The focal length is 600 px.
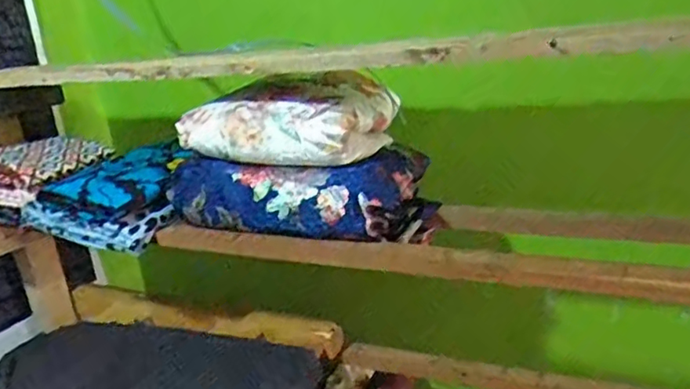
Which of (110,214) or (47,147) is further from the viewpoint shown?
(47,147)

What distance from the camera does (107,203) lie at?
761 millimetres

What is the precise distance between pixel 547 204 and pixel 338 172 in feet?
1.39

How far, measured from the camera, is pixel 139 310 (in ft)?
3.44

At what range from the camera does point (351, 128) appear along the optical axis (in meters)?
0.71

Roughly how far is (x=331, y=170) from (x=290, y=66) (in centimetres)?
13.6

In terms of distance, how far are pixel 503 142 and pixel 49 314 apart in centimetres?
83.0

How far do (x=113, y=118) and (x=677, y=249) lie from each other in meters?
1.37

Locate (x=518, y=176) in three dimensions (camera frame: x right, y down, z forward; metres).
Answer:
(0.268, -0.028, 0.926)

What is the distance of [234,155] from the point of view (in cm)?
74.3

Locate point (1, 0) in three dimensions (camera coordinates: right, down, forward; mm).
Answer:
(-590, -333, 1031)

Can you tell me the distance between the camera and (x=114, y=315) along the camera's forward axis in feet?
3.50

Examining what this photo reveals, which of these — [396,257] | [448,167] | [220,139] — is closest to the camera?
[396,257]

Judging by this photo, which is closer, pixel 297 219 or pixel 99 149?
pixel 297 219

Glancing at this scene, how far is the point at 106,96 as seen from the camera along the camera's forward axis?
5.081ft

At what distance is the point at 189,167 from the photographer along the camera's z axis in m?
0.78

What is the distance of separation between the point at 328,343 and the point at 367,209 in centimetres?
30.6

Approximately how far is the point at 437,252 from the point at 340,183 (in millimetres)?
137

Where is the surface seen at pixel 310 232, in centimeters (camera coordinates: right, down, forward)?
(-4.0, 4.5, 70.7)

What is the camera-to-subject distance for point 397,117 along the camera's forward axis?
848mm

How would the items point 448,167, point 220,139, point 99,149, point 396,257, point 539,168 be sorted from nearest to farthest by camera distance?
point 396,257
point 220,139
point 539,168
point 99,149
point 448,167

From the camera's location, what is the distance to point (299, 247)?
71.5 cm

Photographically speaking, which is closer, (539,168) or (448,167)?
(539,168)
